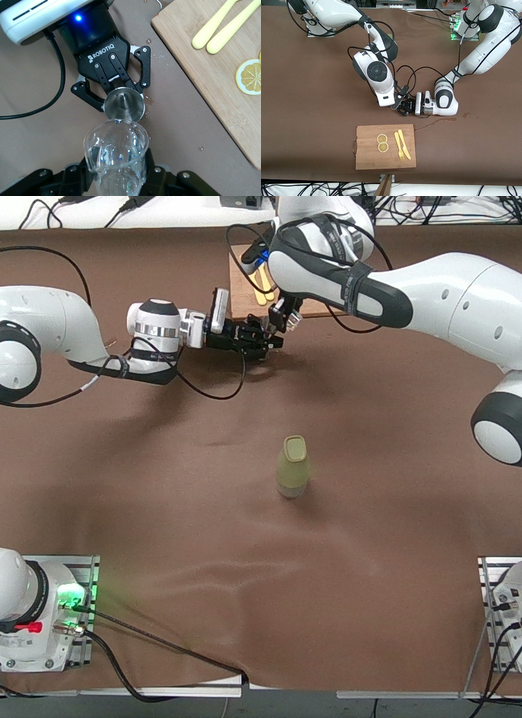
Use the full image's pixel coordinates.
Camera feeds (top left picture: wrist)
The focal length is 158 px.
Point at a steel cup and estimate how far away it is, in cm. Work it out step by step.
Pixel: (123, 106)
Edge pixels: (104, 101), (145, 105)
Size in the image = √((145 − 104)² + (105 − 101)²) = 41 px
Real size ≈ 4.6 cm
Distance from the camera = focal length × real size ÷ size in the image = 158 × 4.6 ÷ 41 = 17.7 cm
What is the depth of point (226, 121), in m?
0.27
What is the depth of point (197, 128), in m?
0.30
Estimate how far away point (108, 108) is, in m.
0.18
